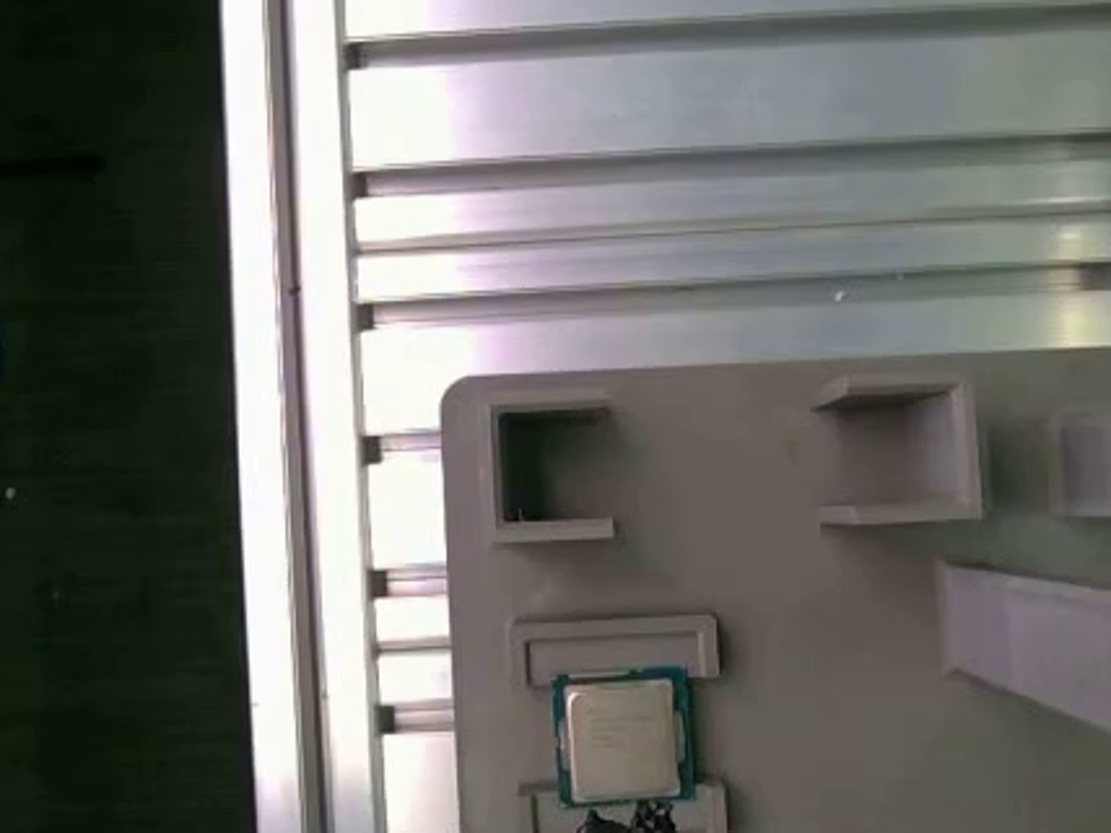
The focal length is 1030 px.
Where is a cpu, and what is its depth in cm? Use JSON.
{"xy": [621, 735], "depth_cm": 28.2}
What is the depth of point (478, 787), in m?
0.29
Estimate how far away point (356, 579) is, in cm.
30.4
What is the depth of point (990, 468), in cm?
29.8
